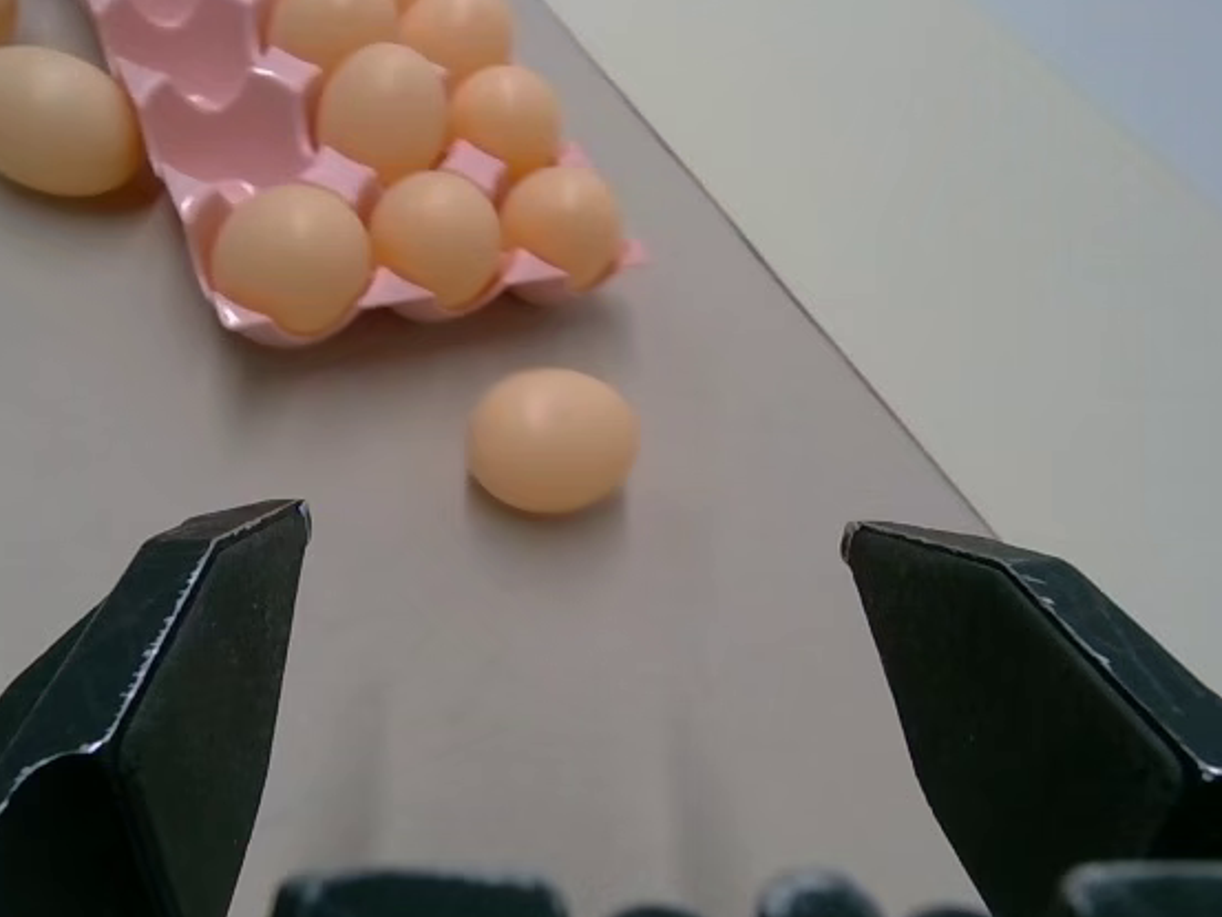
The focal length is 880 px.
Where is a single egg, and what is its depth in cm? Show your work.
Position in the image: (553, 440)
Endpoints: (467, 441), (639, 441)
Size in the image = 639 - 467 = 172 px
True size ≈ 4.6 cm
Distance = focal length * true size / size in the image = 880 * 4.6 / 172 = 23.5 cm
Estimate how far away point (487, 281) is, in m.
0.26
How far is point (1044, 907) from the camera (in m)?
0.07
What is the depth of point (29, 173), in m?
0.25
